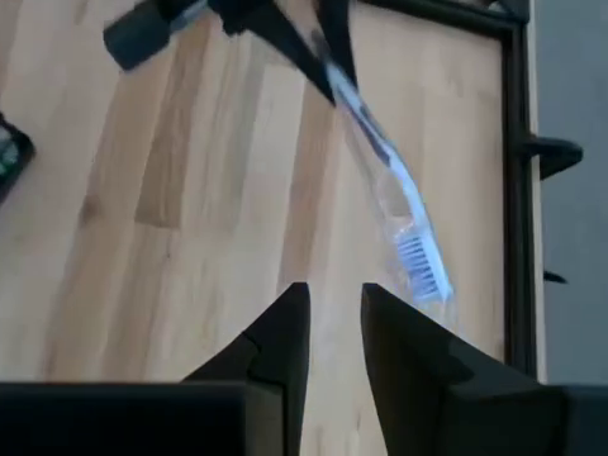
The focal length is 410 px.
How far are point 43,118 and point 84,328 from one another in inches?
7.36

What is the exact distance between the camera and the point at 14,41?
36.5 centimetres

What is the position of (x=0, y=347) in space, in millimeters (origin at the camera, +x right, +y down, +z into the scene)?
(-231, 91, 307)

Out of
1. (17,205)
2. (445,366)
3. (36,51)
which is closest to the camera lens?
(445,366)

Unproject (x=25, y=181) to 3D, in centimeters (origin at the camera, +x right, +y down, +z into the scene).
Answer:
(-23.4, -3.9, 33.9)

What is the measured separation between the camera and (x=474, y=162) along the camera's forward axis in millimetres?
443

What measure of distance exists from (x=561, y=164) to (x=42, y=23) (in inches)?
21.23

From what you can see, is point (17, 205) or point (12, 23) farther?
point (12, 23)

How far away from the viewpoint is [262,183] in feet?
1.266

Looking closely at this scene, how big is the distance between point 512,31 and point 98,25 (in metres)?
0.451

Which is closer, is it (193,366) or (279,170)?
(193,366)

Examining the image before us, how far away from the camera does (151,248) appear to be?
13.75 inches

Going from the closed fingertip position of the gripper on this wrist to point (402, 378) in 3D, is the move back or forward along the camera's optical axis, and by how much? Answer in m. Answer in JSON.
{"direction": "back", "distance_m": 0.035}

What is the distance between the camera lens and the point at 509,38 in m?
0.484

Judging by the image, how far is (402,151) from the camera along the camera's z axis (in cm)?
42.7

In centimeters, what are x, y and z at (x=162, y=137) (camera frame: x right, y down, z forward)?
(-13.0, -8.3, 37.5)

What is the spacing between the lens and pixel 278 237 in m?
0.376

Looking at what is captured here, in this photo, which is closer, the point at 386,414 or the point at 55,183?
the point at 386,414

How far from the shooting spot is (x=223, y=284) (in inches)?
14.00

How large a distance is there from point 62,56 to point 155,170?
0.455 ft

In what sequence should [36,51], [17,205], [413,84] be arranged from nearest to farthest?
[17,205], [36,51], [413,84]

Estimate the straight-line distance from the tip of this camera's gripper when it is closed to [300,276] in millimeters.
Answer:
264

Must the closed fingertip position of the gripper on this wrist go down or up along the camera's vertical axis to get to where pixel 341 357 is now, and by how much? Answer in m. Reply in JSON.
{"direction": "down", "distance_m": 0.096}

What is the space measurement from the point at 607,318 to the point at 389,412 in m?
1.805

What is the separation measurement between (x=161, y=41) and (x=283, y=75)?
23.2cm

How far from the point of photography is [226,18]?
20.1cm

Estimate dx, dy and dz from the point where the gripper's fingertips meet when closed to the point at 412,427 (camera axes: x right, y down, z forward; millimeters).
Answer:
(10, 16, -38)
